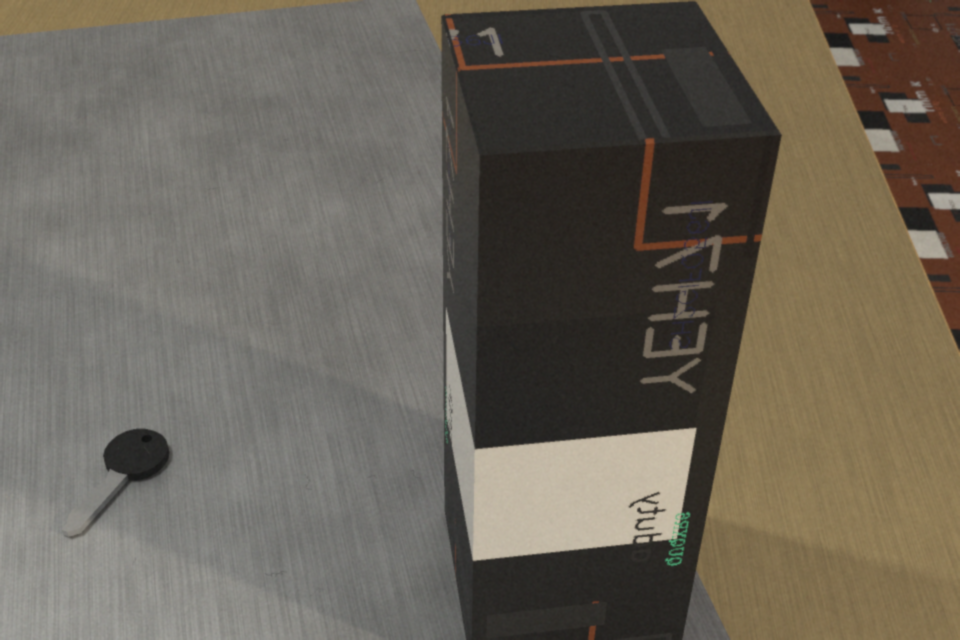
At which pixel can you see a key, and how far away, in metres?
(121,468), 0.437 metres

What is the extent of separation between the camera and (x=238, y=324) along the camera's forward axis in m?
0.505

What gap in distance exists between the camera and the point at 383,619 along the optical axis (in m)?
0.393

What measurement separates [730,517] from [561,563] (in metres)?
0.102

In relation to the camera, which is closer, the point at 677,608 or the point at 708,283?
the point at 708,283

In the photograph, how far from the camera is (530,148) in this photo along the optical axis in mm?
261

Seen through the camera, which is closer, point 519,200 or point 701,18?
point 519,200

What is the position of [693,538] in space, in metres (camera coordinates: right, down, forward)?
(0.061, 0.063, 0.353)

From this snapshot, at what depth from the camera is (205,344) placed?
0.495 metres

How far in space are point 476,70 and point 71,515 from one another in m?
0.230

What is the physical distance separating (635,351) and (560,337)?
0.020 metres

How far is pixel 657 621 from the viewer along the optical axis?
0.376 m

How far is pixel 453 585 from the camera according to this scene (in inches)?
15.91

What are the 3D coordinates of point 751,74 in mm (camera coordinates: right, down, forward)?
(149, -135, 678)

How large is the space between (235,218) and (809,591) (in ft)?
0.991

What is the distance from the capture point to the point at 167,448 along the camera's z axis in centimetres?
44.5

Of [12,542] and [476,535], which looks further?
[12,542]

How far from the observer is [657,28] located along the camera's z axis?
0.998 feet
